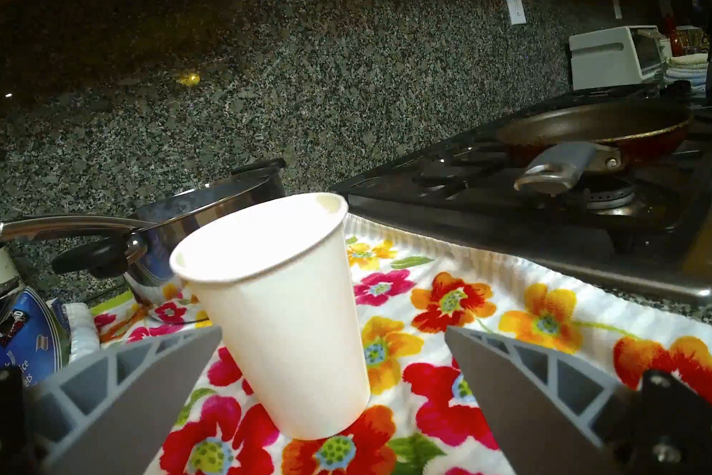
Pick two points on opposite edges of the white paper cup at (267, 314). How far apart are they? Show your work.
Real size ≈ 12.1 cm
Edges: (255, 205), (282, 433)
Size in the image = √((282 − 255)² + (433 − 205)²) = 230 px
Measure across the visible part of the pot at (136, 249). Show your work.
Real size ≈ 9.4 cm
Edges: (138, 208), (159, 304)
Size in the image = √((159 − 138)² + (304 − 208)²) = 98 px
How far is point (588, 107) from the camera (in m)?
0.413
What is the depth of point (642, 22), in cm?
128.2
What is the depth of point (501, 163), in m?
0.450
